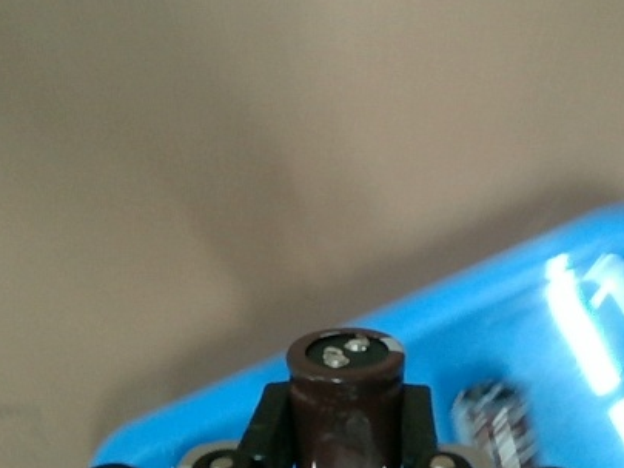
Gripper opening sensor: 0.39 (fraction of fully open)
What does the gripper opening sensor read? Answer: The gripper opening sensor reads 0.39 of fully open.
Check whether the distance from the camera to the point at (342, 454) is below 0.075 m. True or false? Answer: False.
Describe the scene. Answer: A dark brown cylinder with two metal terminals on its top stands at the bottom edge, between black parts that look like a gripper. Behind it is a shiny blue surface with rounded corners, with another, blurry cylindrical object on it. The rest of the view is a plain, out-of-focus beige-brown surface.
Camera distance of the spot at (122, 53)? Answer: That's 0.253 m.
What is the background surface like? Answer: It is a plain beige-brown surface with soft shadows.
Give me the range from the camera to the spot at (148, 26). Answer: It's roughly 0.250 m from the lens.
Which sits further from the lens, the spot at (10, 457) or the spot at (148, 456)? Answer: The spot at (10, 457) is more distant.
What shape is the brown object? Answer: A cylinder
